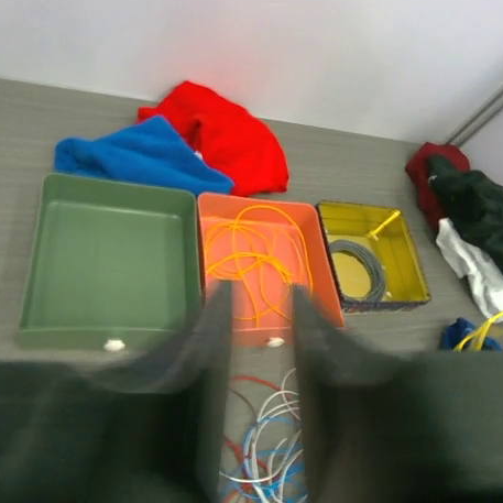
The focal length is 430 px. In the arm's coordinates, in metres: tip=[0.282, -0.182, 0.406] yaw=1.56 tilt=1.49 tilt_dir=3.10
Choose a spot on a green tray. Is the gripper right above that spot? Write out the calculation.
Green tray: at (113, 276)
Spot straight below the gripper: (114, 455)
Error right in the image ≈ -0.039 m
Error up in the image ≈ 0.198 m
Image right, in the arm's axes = (cos(yaw), sin(yaw)) = (cos(1.56), sin(1.56)) = (0.011, 1.000)
Image up, in the arm's axes = (-sin(yaw), cos(yaw)) = (-1.000, 0.011)
Move = error right * image right + error up * image up = -0.039 * (0.011, 1.000) + 0.198 * (-1.000, 0.011) = (-0.198, -0.037) m
New position = tip + move = (0.282, -0.182) + (-0.198, -0.037) = (0.084, -0.219) m
Distance to move = sqrt((-0.198)^2 + (-0.037)^2) = 0.201 m
Lined up (within 0.02 m)? 0.201 >= 0.02, so no
